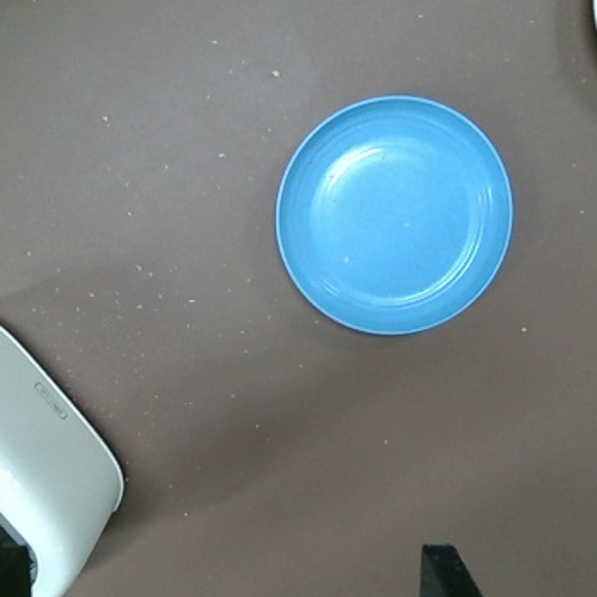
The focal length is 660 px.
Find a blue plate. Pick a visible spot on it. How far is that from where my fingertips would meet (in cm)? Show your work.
Where the fingertips would meet: at (228, 559), depth ≈ 16.4 cm
Blue plate: at (394, 191), depth ≈ 56.1 cm
Forward = object depth − fingertip depth = 56.1 − 16.4 = 39.7 cm
Right of the fingertips ≈ 11.6 cm
Down from the fingertips ≈ -16.2 cm
Straight-line distance = √(forward² + right² + down²) = √(39.7² + 11.6² + (-16.2)²) = 44.4 cm
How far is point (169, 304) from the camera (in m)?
0.584
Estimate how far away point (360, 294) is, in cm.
57.5
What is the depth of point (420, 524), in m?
0.621
